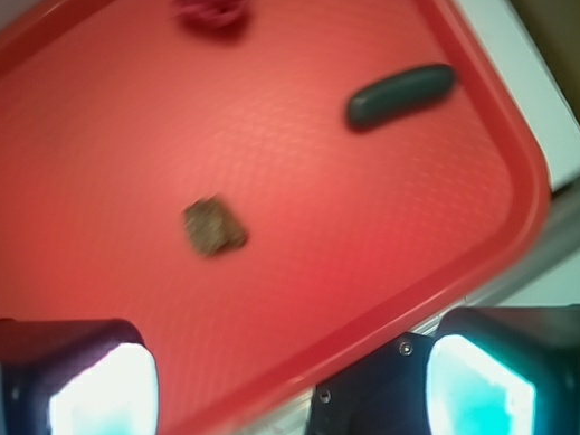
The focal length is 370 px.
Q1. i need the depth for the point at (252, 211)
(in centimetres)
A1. 21.0 cm

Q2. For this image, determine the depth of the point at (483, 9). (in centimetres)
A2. 20.5 cm

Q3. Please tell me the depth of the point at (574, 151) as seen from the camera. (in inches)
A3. 8.2 in

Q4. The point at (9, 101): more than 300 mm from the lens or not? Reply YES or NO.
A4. NO

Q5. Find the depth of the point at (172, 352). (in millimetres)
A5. 212 mm

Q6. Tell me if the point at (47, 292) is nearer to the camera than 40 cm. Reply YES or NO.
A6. YES

